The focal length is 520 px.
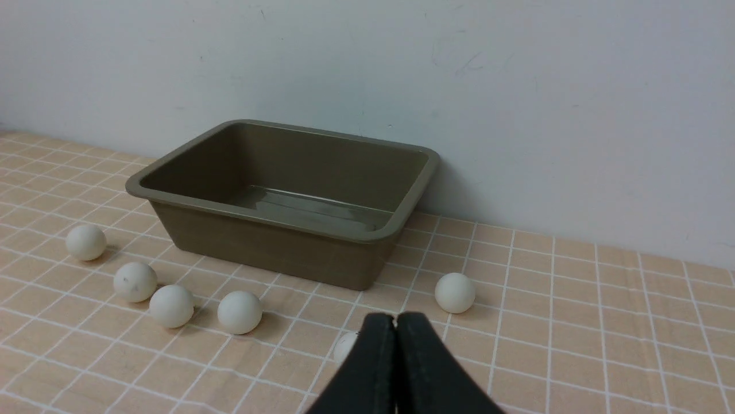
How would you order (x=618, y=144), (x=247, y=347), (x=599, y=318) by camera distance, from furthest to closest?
(x=618, y=144)
(x=599, y=318)
(x=247, y=347)

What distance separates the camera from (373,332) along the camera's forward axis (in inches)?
4.05

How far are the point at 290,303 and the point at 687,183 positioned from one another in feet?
1.474

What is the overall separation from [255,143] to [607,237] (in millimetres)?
475

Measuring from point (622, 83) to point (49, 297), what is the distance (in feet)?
2.074

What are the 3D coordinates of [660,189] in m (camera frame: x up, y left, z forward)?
(0.030, -0.317, 0.588)

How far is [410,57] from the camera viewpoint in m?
0.608

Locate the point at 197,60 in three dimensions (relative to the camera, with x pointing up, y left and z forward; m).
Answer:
(0.212, 0.246, 0.710)

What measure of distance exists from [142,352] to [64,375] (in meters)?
0.063

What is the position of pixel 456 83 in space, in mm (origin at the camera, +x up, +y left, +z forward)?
(155, -90, 605)

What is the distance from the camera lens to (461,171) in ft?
2.170

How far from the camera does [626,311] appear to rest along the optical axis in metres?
0.536

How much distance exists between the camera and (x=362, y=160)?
677mm

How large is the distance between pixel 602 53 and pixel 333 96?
316mm

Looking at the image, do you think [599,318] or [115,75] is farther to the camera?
[115,75]

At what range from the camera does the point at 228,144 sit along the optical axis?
0.701 metres

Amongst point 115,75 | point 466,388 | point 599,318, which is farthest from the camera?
point 115,75

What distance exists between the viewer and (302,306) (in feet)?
1.740

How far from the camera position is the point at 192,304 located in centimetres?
50.0

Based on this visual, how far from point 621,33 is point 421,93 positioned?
0.722 feet

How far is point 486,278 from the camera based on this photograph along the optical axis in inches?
22.80

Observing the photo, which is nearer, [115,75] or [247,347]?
[247,347]

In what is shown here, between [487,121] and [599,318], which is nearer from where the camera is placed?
[599,318]
